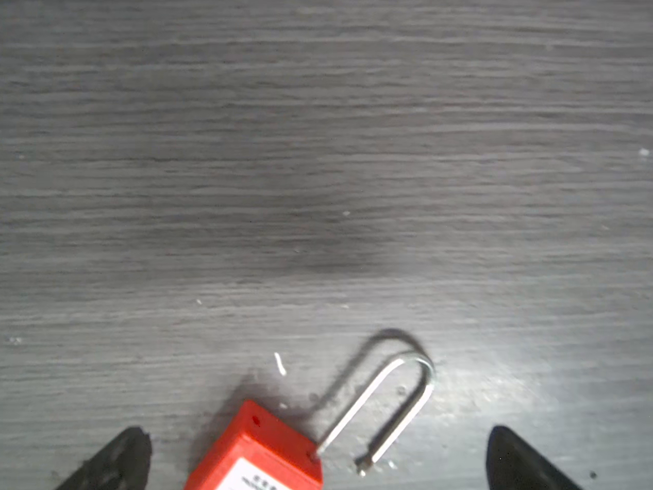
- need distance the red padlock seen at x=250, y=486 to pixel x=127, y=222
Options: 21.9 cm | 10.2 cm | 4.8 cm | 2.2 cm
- 10.2 cm
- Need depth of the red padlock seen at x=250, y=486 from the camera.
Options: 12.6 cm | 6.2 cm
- 12.6 cm
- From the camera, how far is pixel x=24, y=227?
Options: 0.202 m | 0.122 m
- 0.122 m
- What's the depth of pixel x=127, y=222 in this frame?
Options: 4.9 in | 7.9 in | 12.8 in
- 4.9 in
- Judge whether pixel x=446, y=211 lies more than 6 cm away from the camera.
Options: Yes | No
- Yes
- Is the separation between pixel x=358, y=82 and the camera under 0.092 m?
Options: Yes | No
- No
